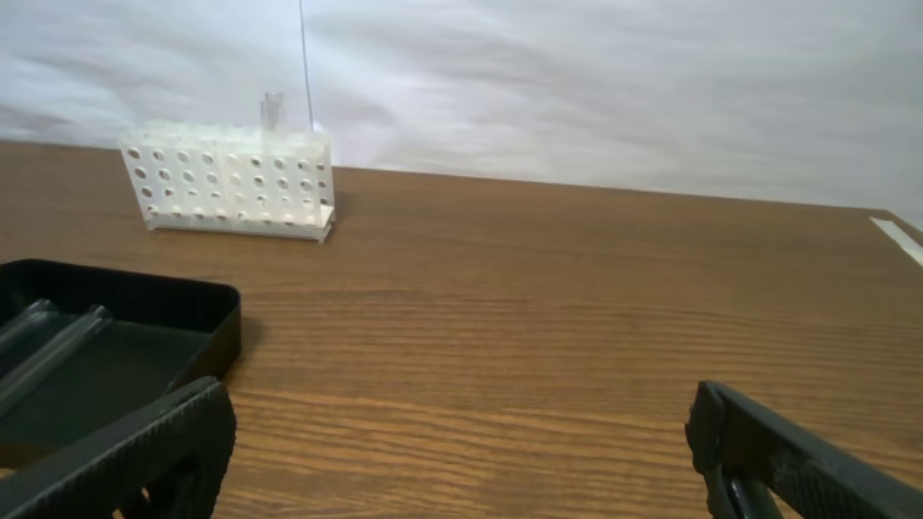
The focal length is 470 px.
Operator: As the camera sees it, how much left or right, up or down, and forward or back does the black tray @ <168, 343> need to travel to get to the test tube @ <26, 375>? Report lengths in mm.
Robot: 66 mm left, 14 mm down, 38 mm back.
Operator: Quick one: is the test tube farther from the lens than the translucent white rack @ <235, 179>, or closer?
Robot: Closer.
Operator: When the test tube is moved to the translucent white rack @ <235, 179>, does it go right or left in the photo?
Robot: Right.
Operator: Direction in the image for moving the translucent white rack @ <235, 179> to the test tube? Answer up or down.
Robot: Down.
